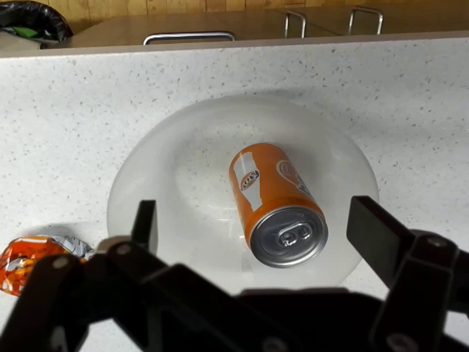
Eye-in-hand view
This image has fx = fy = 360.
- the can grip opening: 5.5 cm.
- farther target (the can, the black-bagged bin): The black-bagged bin.
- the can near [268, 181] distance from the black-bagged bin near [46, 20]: 56.8 cm.
